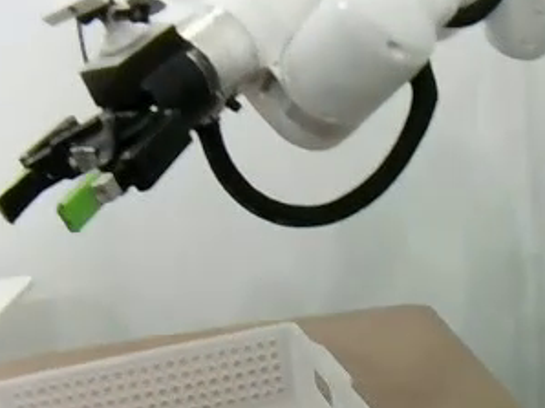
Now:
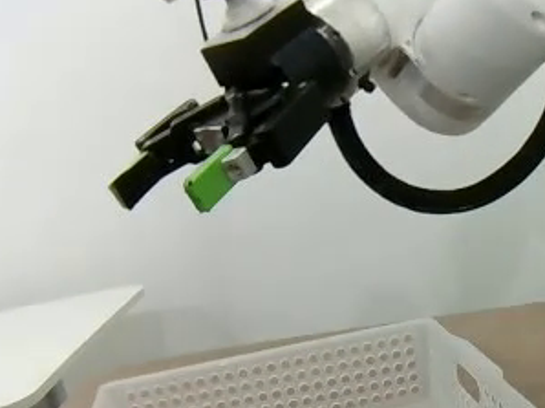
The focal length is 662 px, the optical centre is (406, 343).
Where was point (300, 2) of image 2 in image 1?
[172, 28]
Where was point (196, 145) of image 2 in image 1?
[73, 162]
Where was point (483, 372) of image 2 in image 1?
[335, 378]
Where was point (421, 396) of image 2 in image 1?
[285, 396]
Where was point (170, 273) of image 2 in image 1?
[63, 264]
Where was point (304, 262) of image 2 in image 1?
[192, 255]
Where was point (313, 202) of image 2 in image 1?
[202, 196]
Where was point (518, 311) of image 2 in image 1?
[387, 313]
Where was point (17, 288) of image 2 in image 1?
out of view
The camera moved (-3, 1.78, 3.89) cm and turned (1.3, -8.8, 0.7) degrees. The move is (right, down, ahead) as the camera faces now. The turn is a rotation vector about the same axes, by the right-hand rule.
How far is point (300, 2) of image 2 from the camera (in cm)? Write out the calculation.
In image 1: (172, 28)
Lens distortion: too large to triangulate
Depth by eye ≈ 40.6 cm
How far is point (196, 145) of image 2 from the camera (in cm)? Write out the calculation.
In image 1: (73, 162)
Lens distortion: too large to triangulate
Depth by eye ≈ 42.9 cm
